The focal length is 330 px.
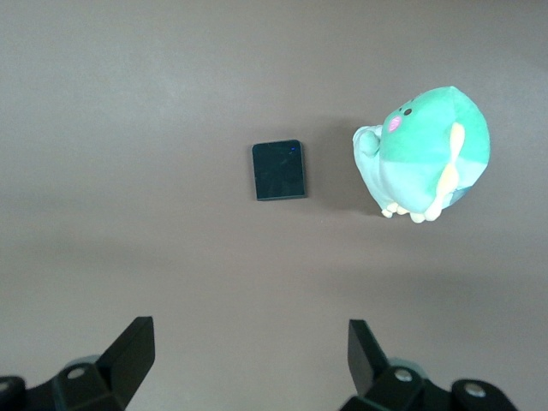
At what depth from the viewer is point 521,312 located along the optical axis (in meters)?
0.508

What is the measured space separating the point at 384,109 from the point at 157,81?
333mm

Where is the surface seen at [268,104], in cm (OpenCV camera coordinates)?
(-1.1, -14.9, 48.1)

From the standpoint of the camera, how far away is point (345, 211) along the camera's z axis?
50.1cm

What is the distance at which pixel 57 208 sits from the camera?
0.526 metres

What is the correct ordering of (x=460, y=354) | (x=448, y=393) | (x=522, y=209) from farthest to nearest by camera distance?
1. (x=460, y=354)
2. (x=522, y=209)
3. (x=448, y=393)

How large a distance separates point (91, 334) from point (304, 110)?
51.4 cm

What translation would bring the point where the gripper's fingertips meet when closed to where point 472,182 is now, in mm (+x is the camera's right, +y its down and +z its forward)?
(200, -83, 154)

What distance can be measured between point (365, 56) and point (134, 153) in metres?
0.367

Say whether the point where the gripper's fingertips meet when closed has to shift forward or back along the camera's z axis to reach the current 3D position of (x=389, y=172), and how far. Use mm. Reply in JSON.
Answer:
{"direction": "forward", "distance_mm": 189}

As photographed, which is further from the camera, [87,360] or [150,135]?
[87,360]

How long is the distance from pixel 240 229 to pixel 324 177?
0.152 metres

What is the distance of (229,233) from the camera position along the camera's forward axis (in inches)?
20.39

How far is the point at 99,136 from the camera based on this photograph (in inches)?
19.81

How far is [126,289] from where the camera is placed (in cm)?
54.5

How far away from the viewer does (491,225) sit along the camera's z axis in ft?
1.607

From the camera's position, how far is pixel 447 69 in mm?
457

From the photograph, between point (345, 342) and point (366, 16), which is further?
point (345, 342)

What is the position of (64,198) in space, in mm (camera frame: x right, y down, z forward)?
(-337, -14, 523)

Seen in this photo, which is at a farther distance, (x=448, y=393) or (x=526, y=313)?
(x=526, y=313)

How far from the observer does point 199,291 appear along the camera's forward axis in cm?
53.8

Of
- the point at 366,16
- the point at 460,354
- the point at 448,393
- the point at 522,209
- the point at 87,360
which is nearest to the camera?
the point at 448,393

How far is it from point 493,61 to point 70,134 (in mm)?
624

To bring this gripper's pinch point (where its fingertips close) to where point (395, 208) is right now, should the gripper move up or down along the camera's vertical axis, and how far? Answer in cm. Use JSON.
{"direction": "up", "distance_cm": 5.7}

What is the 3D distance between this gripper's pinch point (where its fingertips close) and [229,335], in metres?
0.419

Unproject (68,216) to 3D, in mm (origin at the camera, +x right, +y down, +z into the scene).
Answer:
(-333, 15, 528)

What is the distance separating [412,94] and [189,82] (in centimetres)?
32.0
